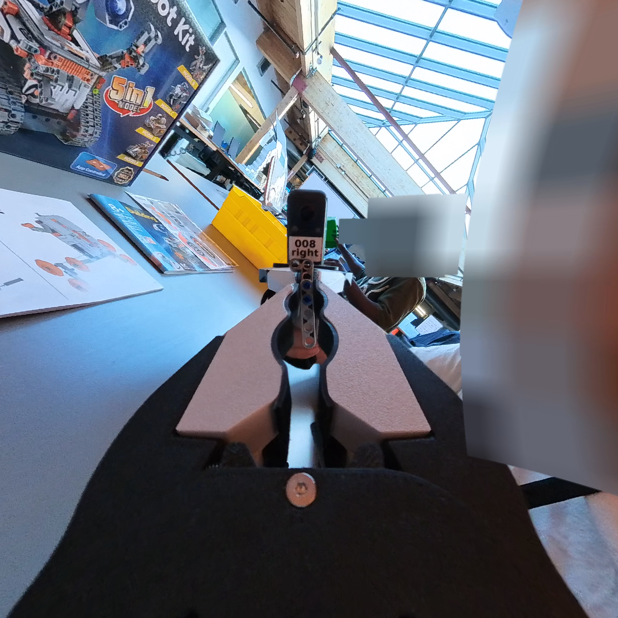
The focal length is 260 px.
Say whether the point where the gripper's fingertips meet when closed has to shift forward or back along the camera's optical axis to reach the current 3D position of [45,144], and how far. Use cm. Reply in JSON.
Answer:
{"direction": "forward", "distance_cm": 11.0}

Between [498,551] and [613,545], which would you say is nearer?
[498,551]

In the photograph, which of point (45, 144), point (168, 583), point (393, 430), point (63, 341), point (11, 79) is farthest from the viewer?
point (45, 144)

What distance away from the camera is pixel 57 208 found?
9.56 inches

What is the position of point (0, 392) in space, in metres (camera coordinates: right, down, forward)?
(-0.143, 0.039, 0.120)

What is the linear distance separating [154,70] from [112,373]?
1.102ft

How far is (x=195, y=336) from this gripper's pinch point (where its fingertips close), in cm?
15.9

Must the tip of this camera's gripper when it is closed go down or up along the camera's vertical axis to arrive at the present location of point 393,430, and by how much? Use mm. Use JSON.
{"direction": "down", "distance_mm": 45}

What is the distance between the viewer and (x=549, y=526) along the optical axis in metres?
0.214

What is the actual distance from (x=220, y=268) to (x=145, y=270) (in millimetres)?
157

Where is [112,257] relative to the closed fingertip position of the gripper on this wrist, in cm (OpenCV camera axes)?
(-18.8, -3.5, 9.6)

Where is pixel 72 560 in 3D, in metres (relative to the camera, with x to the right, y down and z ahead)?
(-0.041, 0.044, 0.045)

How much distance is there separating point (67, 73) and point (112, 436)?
316mm

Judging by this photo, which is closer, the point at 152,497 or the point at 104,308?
the point at 152,497

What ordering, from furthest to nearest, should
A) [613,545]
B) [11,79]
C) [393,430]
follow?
[11,79] > [613,545] > [393,430]

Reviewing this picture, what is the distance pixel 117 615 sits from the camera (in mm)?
37

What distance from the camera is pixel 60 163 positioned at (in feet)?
0.951

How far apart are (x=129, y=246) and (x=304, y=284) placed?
250 millimetres

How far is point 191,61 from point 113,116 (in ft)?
0.383

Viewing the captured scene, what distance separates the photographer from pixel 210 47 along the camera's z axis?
326 mm

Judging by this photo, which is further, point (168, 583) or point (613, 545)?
point (613, 545)

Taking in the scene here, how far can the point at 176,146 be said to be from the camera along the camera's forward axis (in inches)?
119.35

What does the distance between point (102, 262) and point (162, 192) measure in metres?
0.344

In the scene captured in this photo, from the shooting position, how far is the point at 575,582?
0.183 m

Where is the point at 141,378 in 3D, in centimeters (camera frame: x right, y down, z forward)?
(-11.6, 4.8, 18.0)

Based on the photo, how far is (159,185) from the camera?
526 mm

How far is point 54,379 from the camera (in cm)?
14.0
